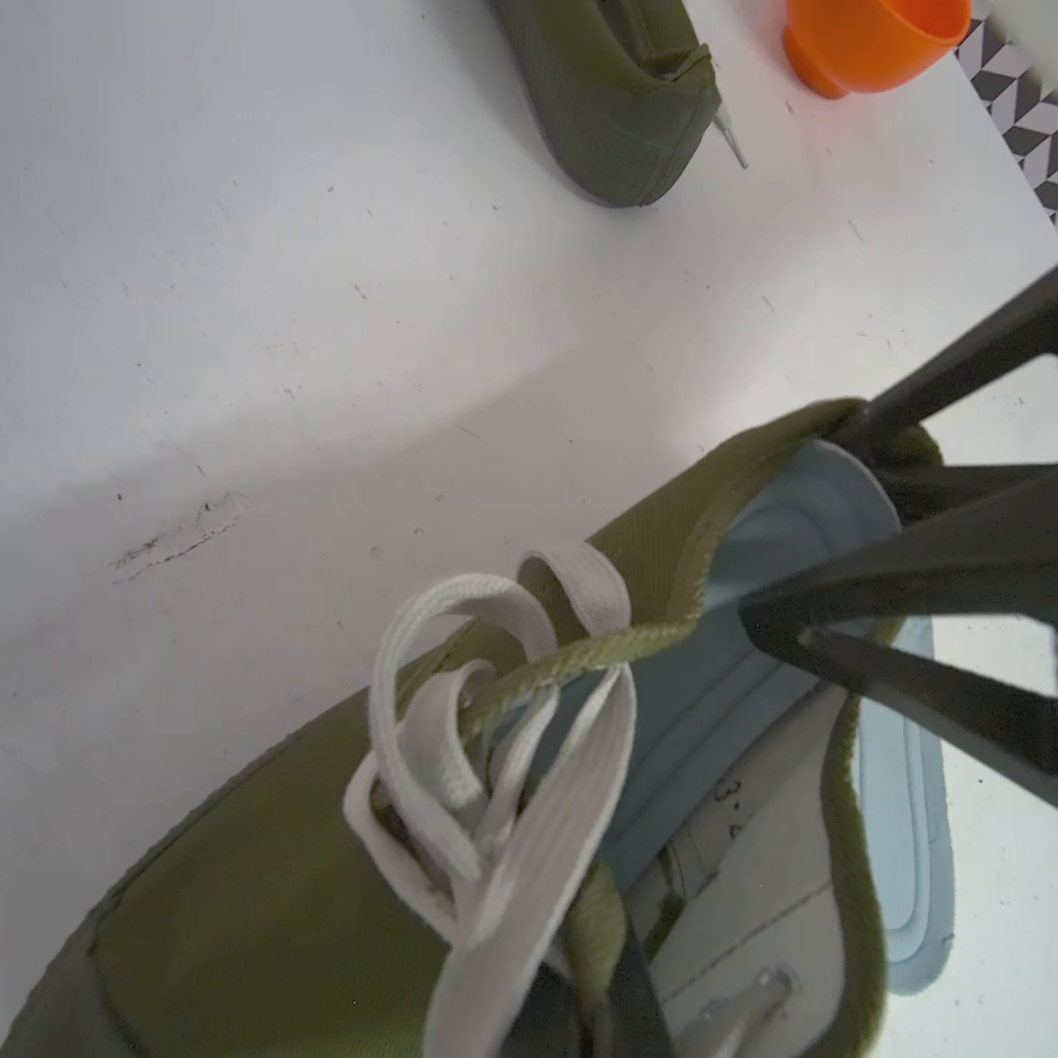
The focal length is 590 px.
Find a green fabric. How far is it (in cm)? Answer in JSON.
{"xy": [618, 71], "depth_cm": 23.0}
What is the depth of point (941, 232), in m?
0.39
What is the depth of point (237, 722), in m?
0.18
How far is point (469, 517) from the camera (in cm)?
21.9
